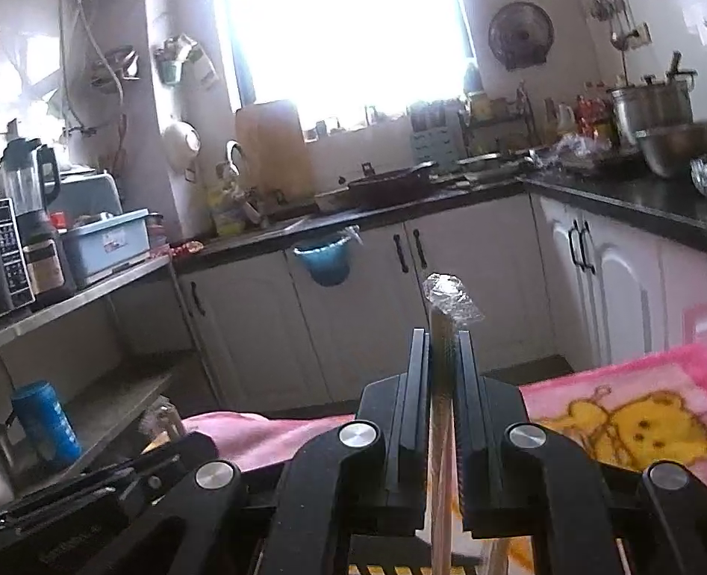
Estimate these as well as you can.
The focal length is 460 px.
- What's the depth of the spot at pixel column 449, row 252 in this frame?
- About 1.439 m.
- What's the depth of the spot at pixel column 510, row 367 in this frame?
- About 1.534 m.
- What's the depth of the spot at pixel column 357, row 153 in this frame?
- About 1.959 m.
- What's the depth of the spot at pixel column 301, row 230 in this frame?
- About 1.502 m.
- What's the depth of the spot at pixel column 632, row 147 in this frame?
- About 1.000 m.
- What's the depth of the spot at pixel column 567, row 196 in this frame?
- About 0.940 m.
